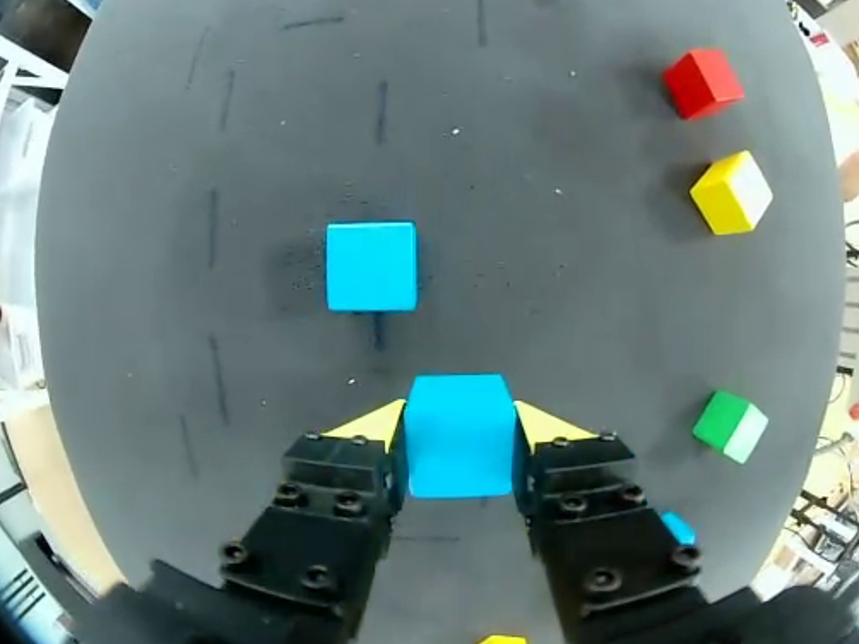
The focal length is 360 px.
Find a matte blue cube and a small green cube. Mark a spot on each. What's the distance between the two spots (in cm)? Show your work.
Matte blue cube: pixel (368, 254), depth ≈ 11.9 cm
Small green cube: pixel (729, 425), depth ≈ 13.8 cm
Offset across the image ≈ 19.6 cm
Depth offset = 13.8 - 11.9 = 1.9 cm
Straight-line distance = √(offset across the image² + depth offset²) = √(19.6² + 1.9²) = 19.7 cm
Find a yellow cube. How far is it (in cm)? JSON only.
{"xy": [729, 194], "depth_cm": 13.4}
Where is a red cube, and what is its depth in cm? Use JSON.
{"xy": [704, 86], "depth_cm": 13.3}
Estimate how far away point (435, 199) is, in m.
0.150
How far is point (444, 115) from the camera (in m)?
0.151
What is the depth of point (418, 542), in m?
0.149
